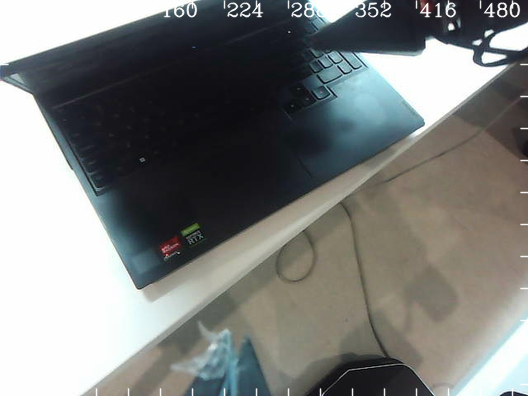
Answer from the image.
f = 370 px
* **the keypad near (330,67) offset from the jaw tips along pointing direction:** 0.415m.
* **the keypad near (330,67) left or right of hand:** Right.
